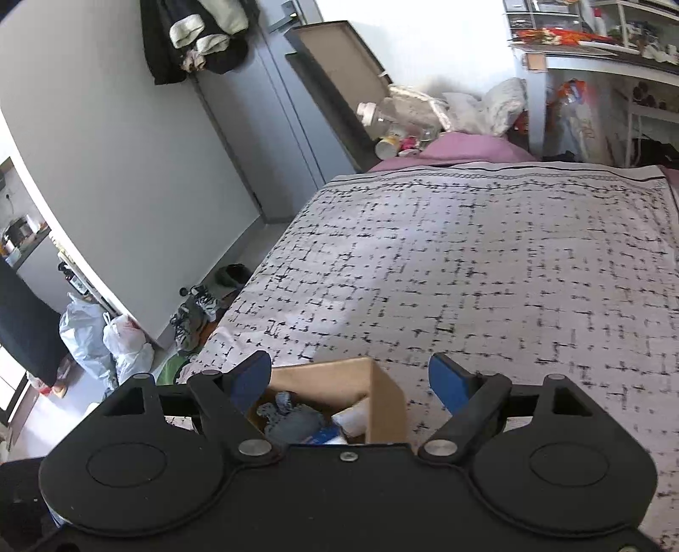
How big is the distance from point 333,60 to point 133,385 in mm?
952

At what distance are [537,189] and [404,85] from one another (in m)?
0.75

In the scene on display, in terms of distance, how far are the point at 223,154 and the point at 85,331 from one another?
113.2 cm

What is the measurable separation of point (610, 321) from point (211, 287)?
153.1 centimetres

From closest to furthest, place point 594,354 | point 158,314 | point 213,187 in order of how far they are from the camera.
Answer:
1. point 594,354
2. point 158,314
3. point 213,187

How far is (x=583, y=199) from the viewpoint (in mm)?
398

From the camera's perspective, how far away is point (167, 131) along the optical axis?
118.0 centimetres

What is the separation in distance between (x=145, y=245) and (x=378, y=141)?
1.06 meters

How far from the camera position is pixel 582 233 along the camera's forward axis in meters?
0.35

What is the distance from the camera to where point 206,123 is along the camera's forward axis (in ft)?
4.50

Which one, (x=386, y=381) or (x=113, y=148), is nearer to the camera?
(x=386, y=381)

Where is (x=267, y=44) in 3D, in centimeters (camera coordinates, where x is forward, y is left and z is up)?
(99.5, 32.9, 95.5)

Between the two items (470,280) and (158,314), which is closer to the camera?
(470,280)

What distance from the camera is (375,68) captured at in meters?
0.93

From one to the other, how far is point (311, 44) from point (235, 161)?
100.4 centimetres

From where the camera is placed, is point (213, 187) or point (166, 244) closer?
point (166, 244)

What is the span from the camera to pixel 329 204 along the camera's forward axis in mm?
651

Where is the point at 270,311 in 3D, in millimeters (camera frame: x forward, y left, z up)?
(480, 121, -48)

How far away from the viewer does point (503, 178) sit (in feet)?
1.68

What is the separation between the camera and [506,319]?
1.037 ft

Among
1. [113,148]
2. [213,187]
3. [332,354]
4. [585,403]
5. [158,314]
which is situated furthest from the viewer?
[213,187]

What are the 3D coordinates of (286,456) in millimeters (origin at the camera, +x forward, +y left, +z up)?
(54, 12, -34)

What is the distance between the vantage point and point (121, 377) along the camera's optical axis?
111.9 centimetres
